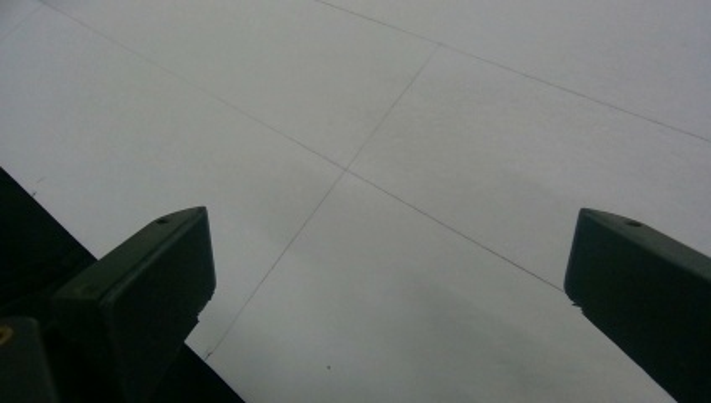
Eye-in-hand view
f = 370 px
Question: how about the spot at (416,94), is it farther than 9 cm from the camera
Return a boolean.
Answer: true

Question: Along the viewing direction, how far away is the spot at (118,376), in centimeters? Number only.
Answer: 5.9

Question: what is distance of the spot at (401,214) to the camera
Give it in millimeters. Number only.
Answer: 172

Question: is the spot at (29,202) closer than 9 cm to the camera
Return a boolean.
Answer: false

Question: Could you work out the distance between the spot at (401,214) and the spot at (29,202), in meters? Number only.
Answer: 0.221

